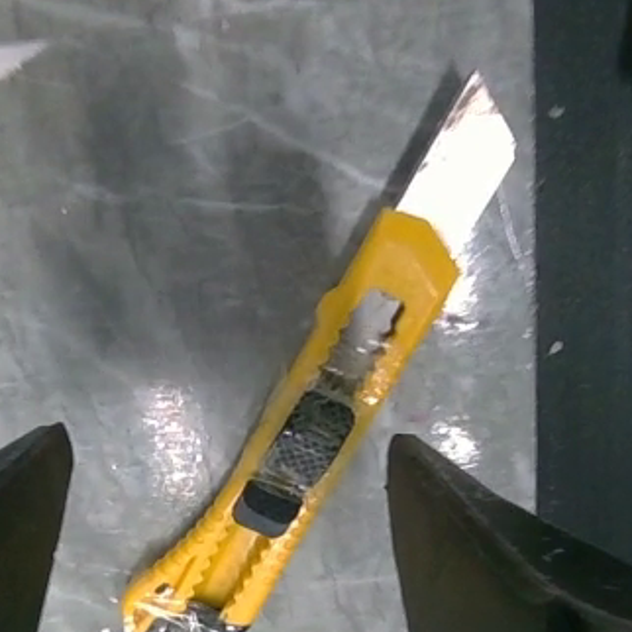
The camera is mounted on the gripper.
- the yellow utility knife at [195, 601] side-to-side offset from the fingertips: Left: 0.010 meters
